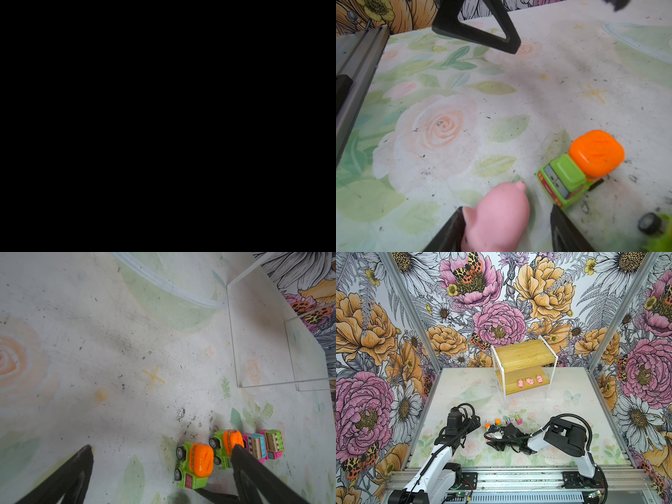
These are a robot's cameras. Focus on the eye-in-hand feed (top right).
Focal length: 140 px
the pig seen at x=497, y=222–the mat seen at x=440, y=131 distance: 10.7 cm.
point x=356, y=64–point x=646, y=238 distance: 41.7 cm.
point x=599, y=20–point x=627, y=18 distance: 5.4 cm.
point x=350, y=39–point x=481, y=165 distance: 42.7 cm.
camera depth of point x=527, y=58: 22.0 cm.
the pig seen at x=497, y=222-the mat seen at x=440, y=131 closer to camera: The pig.
